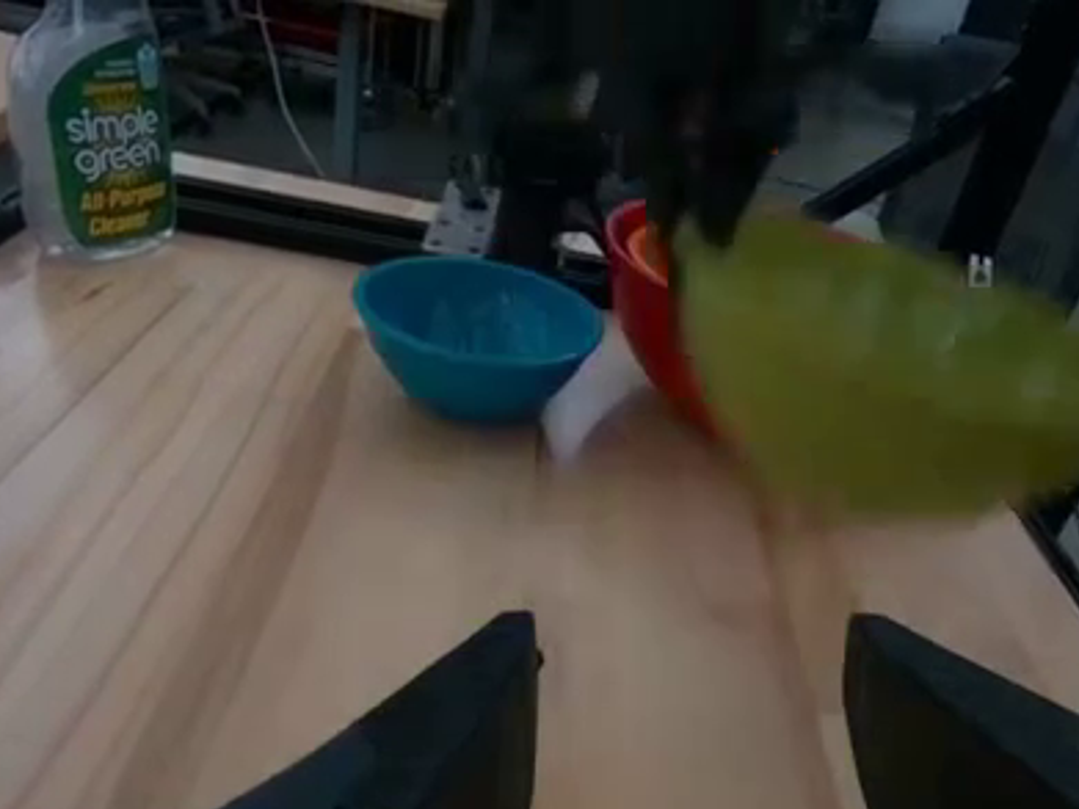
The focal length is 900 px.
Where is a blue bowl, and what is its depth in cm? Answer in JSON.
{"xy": [487, 332], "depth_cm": 60.5}
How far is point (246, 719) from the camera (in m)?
0.345
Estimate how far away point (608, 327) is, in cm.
72.3
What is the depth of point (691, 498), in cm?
54.4
